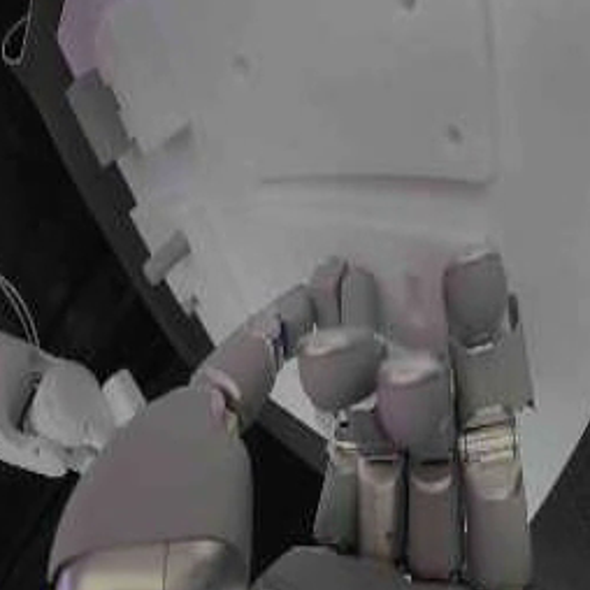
**How far off is the board seen at (440, 45) from whoever took this picture, in millimetres? Return JSON.**
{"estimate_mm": 69}

**how far is the surface at (207, 105) from the board seen at (440, 45) in real life
I need it in millimetres. Return JSON.**
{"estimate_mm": 117}

**i need the depth for the surface at (207, 105)
I need it in millimetres. Return JSON.**
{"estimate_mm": 152}

**What depth does the camera see the surface at (560, 319) at, in millimetres? Return JSON.**
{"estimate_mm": 84}

